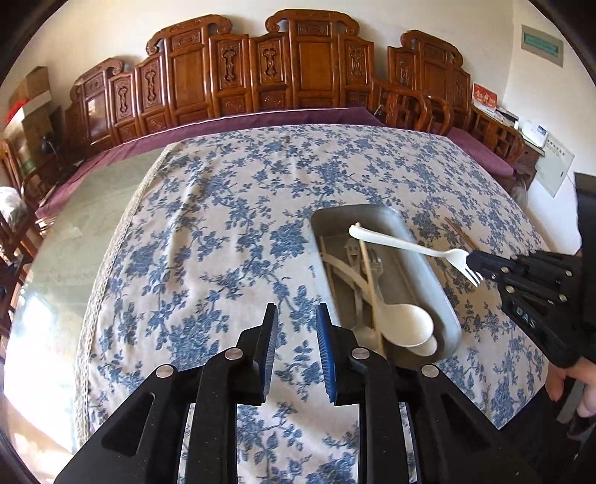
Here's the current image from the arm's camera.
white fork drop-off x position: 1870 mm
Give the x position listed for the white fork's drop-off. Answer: The white fork's drop-off x position is 1870 mm.
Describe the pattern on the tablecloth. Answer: The tablecloth has a blue floral and leaf pattern on a white background.
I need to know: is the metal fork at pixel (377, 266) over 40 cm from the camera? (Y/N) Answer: N.
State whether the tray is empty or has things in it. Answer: The tray has several utensils in it.
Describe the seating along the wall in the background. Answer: There is carved brown wooden seating with purple cushioning along the wall.
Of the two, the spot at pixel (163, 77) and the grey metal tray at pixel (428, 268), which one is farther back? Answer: spot at pixel (163, 77)
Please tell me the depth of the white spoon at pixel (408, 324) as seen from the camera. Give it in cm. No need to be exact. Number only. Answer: 21
